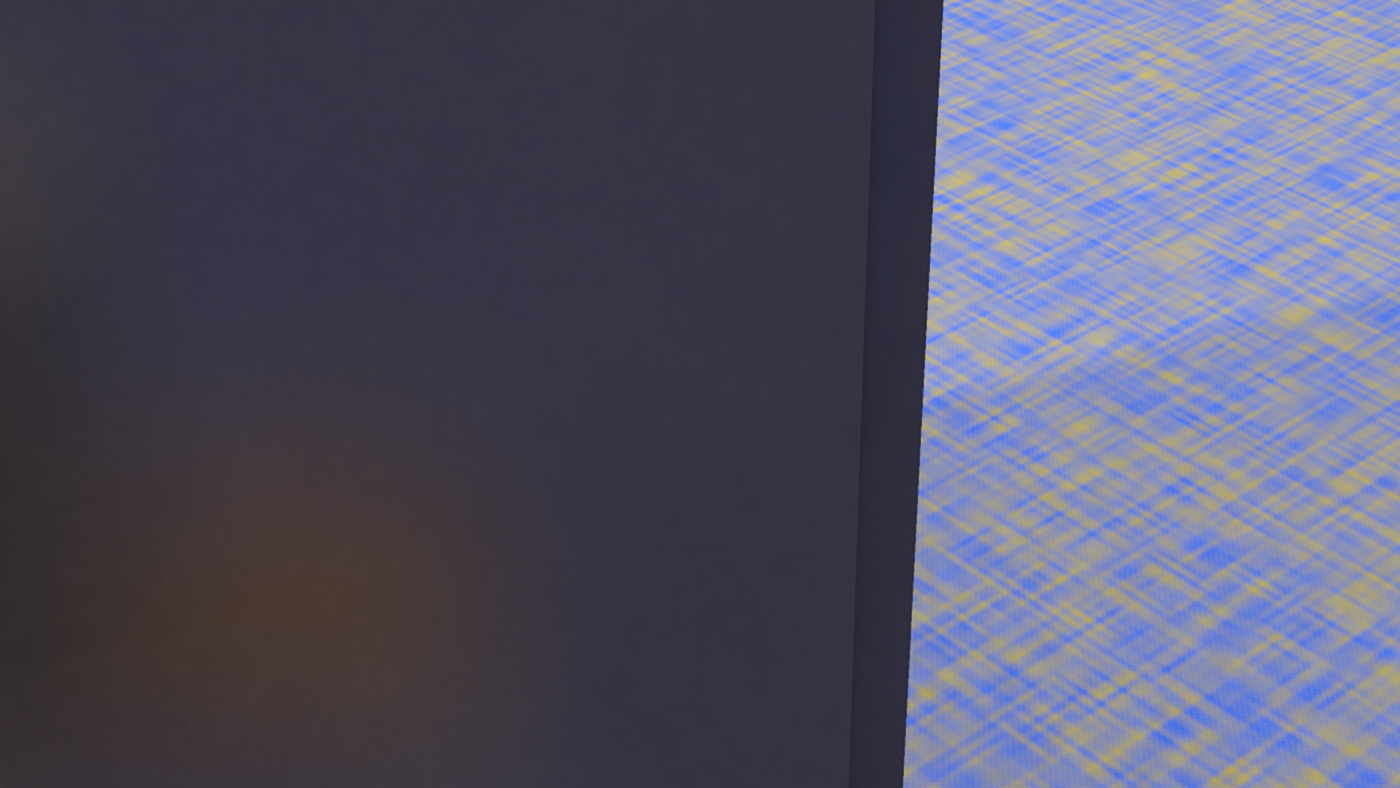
So how far away from us is pixel (922, 666) in this picture?
(A) 79.6 centimeters
(B) 38.2 centimeters
A
Would you say pixel (546, 177) lies more than 12 centimeters from where the camera is?
(A) Yes
(B) No
A
Camera distance of pixel (182, 340)?
(A) 112.6 centimeters
(B) 26.6 centimeters
(C) 54.7 centimeters
(D) 12.9 centimeters
B
in the picture how much farther away pixel (1235, 79) is than pixel (533, 123)
(A) 180.3 centimeters
(B) 91.3 centimeters
(C) 128.3 centimeters
(D) 65.0 centimeters
B
How far is pixel (622, 10) away from pixel (685, 558)?
(A) 7.1 centimeters
(B) 25.6 centimeters
(C) 16.7 centimeters
(D) 10.9 centimeters
A
Need the farther of pixel (622, 10) and pixel (685, 558) from the camera.
(A) pixel (685, 558)
(B) pixel (622, 10)
A
Tell me the distance between pixel (546, 177) and pixel (533, 123). Report lengths in centimetres.
0.7 centimeters
